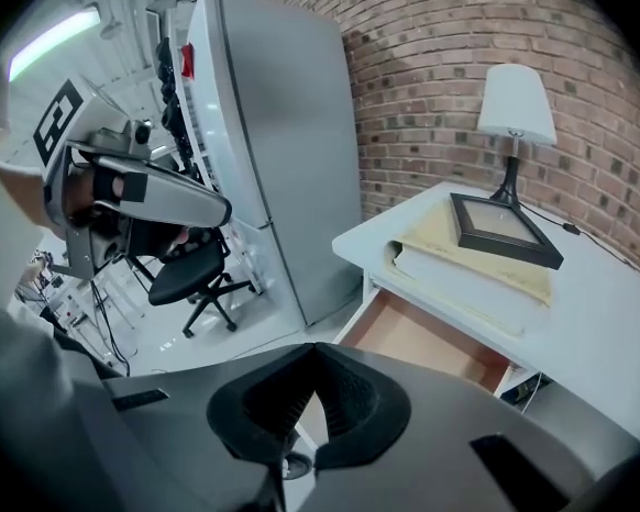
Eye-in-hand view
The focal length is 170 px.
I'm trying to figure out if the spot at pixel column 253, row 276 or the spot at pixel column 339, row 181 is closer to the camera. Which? the spot at pixel column 339, row 181
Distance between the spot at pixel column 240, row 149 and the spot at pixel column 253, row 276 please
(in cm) 89.3 centimetres
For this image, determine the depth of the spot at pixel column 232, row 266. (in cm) 142.5 centimetres
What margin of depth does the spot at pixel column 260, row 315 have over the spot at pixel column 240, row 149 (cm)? 62.9 centimetres
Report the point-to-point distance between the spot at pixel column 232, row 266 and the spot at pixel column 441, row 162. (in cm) 162.2 centimetres
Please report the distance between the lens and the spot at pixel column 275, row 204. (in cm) 53.3 centimetres
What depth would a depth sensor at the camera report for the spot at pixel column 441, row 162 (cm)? 49.5 centimetres
